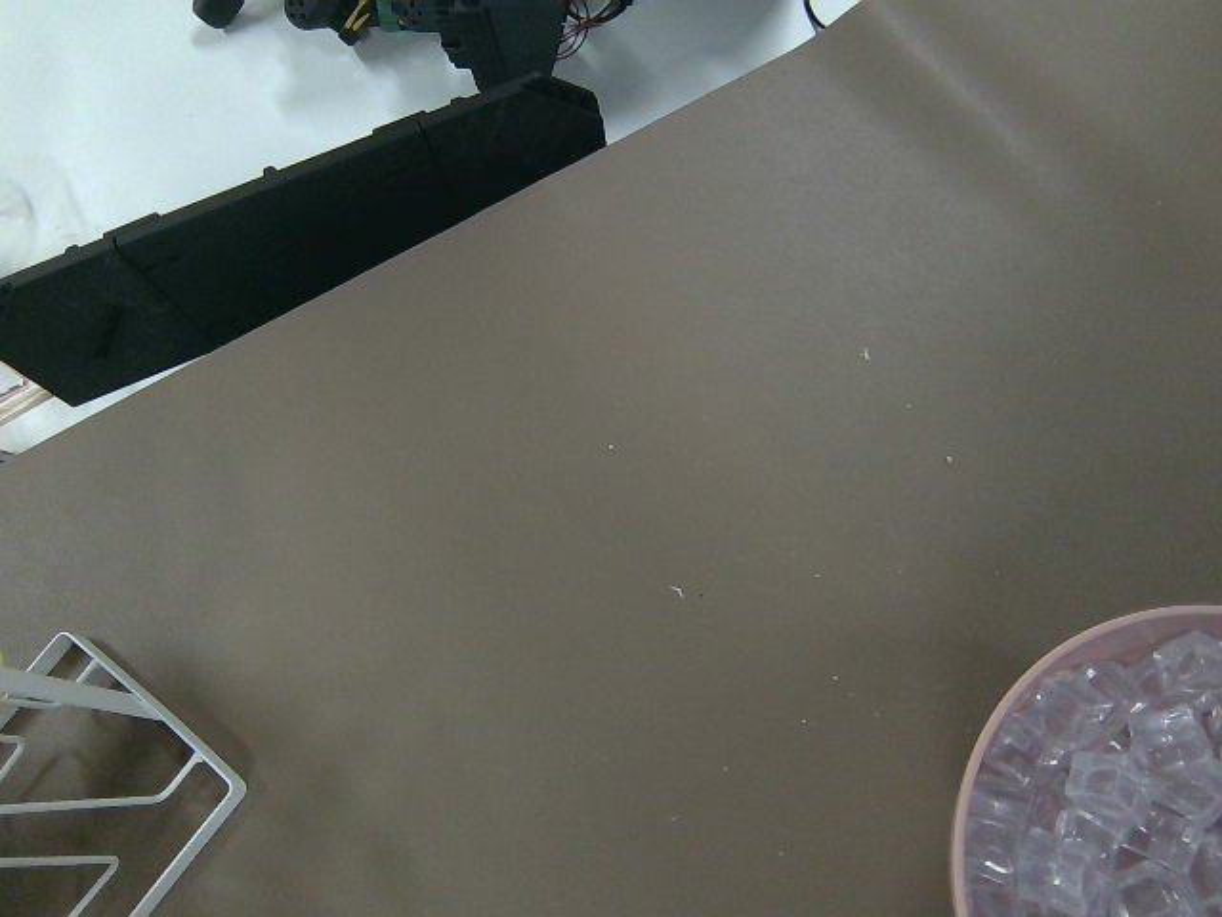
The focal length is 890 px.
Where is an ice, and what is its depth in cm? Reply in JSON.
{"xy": [1169, 736], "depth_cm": 34.6}
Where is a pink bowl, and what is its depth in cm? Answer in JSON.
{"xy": [1127, 639], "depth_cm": 33.6}
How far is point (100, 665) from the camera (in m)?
0.454
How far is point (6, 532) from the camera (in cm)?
49.3
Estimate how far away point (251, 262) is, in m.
0.541
